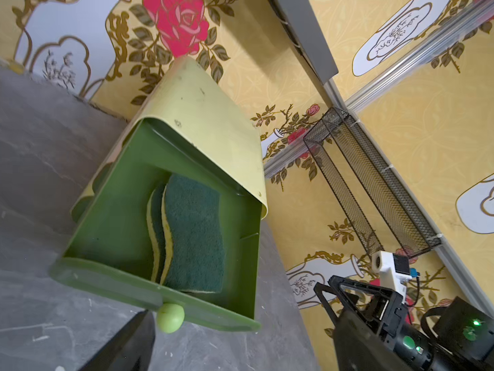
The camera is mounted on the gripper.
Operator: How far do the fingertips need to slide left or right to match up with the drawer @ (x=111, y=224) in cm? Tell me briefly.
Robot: 12.4 cm to the left, more or less.
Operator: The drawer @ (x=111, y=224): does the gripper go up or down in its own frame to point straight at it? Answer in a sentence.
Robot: The gripper should go down.
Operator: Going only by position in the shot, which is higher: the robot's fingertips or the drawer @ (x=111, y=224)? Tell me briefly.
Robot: In the shot, the drawer @ (x=111, y=224) appears higher than the robot's fingertips.
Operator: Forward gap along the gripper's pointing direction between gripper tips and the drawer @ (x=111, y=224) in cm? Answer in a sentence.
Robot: It's 11.8 cm.
